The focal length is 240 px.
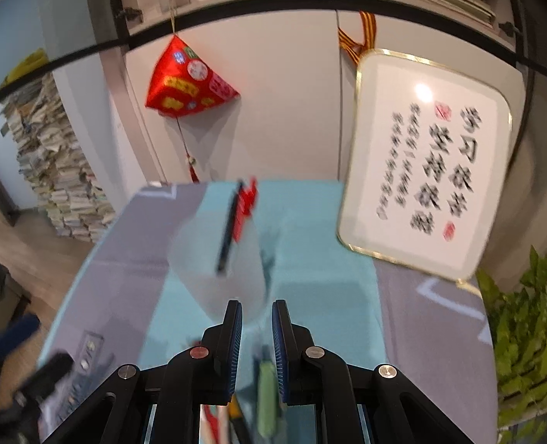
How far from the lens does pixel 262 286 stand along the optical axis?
0.726ft

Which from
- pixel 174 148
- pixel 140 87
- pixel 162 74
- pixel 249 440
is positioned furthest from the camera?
pixel 174 148

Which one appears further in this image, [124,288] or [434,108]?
[124,288]

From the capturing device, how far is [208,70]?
40.5cm

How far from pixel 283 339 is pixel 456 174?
25.1cm

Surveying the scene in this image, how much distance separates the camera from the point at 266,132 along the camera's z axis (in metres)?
0.556

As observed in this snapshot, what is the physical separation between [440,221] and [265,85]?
441 millimetres

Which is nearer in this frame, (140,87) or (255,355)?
(255,355)

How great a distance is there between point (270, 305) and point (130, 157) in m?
0.594

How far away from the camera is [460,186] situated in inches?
7.94

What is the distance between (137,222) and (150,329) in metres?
0.210

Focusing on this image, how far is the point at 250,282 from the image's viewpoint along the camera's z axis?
196mm

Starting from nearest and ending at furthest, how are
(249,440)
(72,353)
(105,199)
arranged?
(249,440) → (72,353) → (105,199)

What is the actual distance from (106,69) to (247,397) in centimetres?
71.2

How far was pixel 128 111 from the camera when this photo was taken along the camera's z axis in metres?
0.512

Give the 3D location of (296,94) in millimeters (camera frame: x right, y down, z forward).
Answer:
(54, -286, 478)

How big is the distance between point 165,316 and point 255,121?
0.470 m

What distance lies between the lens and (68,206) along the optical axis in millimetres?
945

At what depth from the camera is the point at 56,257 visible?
3.477ft

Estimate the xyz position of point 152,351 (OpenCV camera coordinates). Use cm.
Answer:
(-12.7, 13.5, 20.1)

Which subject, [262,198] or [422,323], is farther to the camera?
[262,198]

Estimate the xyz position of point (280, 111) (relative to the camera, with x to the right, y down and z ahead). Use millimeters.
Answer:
(19, -257, 513)

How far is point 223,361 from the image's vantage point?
7.3cm
